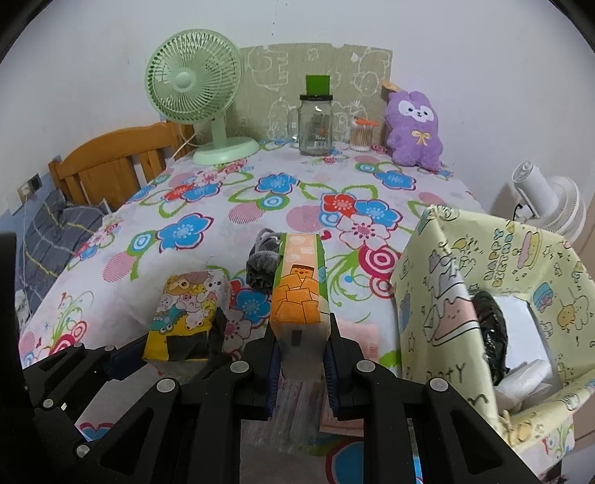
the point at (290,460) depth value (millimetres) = 109
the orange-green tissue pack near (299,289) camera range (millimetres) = 102
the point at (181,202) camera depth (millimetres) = 378
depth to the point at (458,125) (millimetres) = 513
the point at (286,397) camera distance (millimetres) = 146
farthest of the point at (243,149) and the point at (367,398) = point at (243,149)
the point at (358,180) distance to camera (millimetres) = 415
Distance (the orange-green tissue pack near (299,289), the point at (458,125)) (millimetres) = 711
